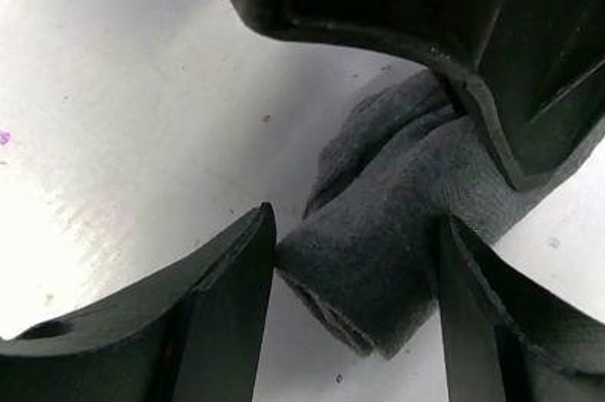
### Would the gripper have to move left or right to meet the grey knitted sock?
a. left b. right
b. right

